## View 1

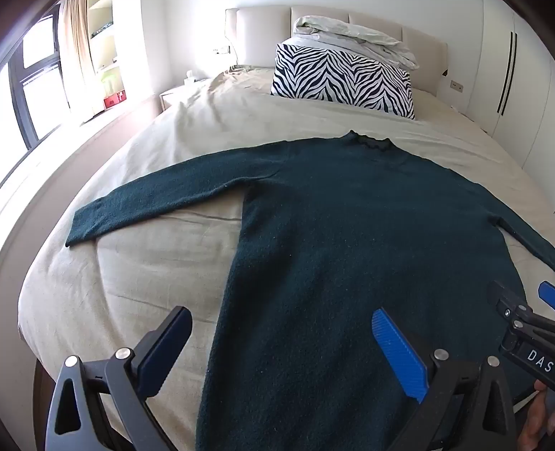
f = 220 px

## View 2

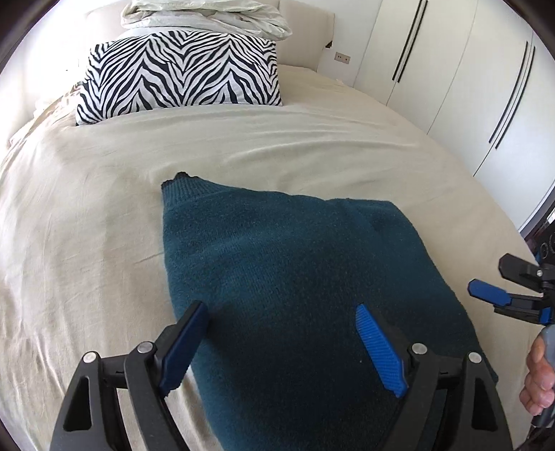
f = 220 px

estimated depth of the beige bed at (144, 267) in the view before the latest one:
23 cm
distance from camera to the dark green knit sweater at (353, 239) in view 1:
26 cm
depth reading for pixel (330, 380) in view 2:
10 cm
